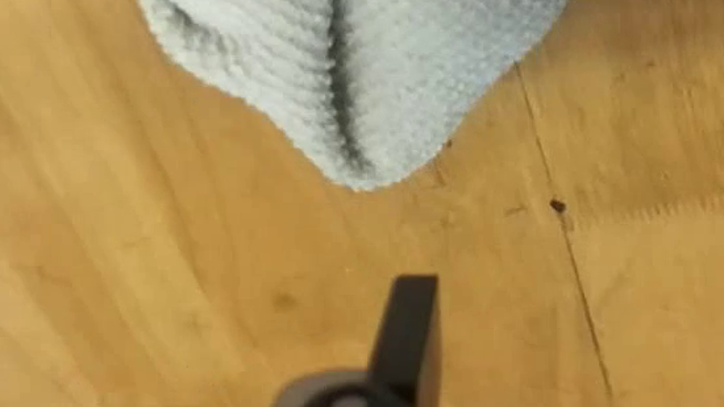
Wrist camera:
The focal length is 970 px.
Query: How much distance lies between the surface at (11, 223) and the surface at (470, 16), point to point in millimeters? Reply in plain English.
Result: As the crow flies, the surface at (11, 223) to the surface at (470, 16) is 235 millimeters.
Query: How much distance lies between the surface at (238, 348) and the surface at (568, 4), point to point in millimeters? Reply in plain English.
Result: As the crow flies, the surface at (238, 348) to the surface at (568, 4) is 210 millimeters.
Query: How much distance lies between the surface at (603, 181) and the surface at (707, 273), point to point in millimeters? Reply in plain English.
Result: As the crow flies, the surface at (603, 181) to the surface at (707, 273) is 53 millimeters.
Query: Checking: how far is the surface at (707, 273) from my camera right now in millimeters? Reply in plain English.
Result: The surface at (707, 273) is at a depth of 334 millimeters.
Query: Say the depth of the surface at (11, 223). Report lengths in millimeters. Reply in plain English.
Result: From where the picture was taken, the surface at (11, 223) is about 410 millimeters away.
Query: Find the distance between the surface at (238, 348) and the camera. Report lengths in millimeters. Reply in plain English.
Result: Looking through the camera, the surface at (238, 348) is about 419 millimeters away.
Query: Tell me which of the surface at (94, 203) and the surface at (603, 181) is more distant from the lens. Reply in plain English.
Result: Of the surface at (94, 203) and the surface at (603, 181), the one farther from the camera is the surface at (94, 203).
